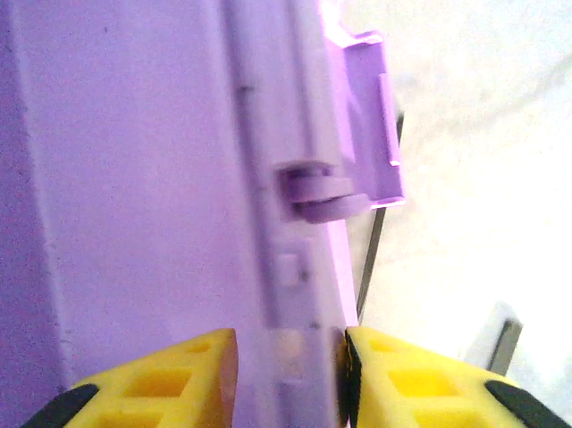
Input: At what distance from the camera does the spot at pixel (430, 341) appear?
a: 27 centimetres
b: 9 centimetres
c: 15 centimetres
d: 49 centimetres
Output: c
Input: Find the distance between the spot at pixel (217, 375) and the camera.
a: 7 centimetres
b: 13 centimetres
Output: a
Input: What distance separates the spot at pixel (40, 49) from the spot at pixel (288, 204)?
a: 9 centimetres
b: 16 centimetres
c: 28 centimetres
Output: b
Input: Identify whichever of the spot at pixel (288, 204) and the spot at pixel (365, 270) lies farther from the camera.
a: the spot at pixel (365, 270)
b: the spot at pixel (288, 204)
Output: a
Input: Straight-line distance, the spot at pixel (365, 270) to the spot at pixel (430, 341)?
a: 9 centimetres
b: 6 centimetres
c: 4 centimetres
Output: c
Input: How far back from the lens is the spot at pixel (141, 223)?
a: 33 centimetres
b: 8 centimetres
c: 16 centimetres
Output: c
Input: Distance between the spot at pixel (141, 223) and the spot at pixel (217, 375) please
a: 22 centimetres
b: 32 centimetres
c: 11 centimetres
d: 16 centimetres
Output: c
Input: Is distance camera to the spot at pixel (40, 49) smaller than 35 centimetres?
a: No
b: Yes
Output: b
